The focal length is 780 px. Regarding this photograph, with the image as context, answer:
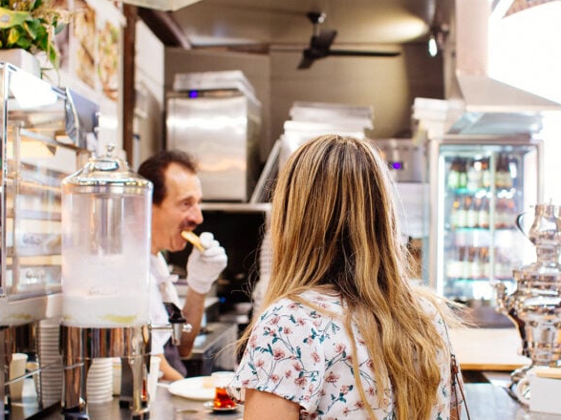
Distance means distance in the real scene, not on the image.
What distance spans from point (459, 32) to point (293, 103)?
86.7 inches

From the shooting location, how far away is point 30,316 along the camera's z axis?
6.89 feet

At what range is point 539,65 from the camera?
26.7 feet

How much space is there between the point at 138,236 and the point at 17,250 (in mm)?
359

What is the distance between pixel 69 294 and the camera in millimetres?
2117

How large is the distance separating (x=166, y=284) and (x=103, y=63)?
219 centimetres

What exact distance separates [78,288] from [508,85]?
160 inches

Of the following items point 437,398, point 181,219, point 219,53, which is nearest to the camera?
point 437,398

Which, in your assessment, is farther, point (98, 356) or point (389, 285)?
point (98, 356)

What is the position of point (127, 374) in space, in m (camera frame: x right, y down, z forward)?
(-0.43, 0.46, 2.18)

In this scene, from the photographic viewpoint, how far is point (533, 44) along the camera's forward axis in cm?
812

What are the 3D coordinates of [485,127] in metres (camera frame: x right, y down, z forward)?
(1.56, -0.63, 5.83)

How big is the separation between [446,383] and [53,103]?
1.39 metres

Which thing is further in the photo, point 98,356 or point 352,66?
point 352,66

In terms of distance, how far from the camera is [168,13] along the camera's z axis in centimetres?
662

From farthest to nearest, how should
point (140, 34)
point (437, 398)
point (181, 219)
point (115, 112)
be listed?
point (140, 34)
point (115, 112)
point (181, 219)
point (437, 398)

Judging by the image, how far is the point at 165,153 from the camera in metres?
3.20

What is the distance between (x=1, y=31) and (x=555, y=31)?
7.12 meters

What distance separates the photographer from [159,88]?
677 centimetres

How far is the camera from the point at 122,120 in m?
5.52

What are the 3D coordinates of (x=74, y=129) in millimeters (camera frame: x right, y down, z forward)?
(-621, -243, 2384)

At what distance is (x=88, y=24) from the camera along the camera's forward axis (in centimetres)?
453

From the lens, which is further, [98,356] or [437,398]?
[98,356]
